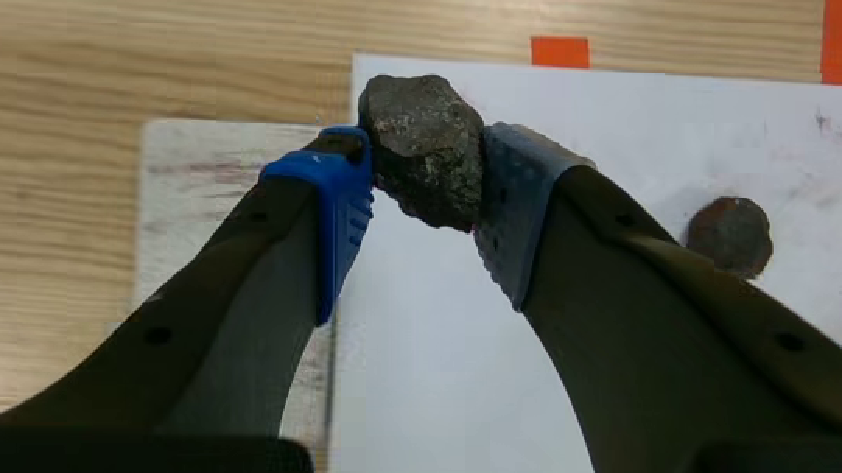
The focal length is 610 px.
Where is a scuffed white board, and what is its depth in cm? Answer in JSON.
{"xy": [453, 423], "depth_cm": 20.0}
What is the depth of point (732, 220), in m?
0.190
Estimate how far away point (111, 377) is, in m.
0.069
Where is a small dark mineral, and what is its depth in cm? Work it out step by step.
Position in the image: (425, 133)
Opposite edges: (374, 153), (481, 153)
Apparent span = 481 − 374 = 107 px
True span ≈ 2.4 cm
Depth = focal length × true span / apparent span = 610 × 2.4 / 107 = 13.7 cm
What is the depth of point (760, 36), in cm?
20.6
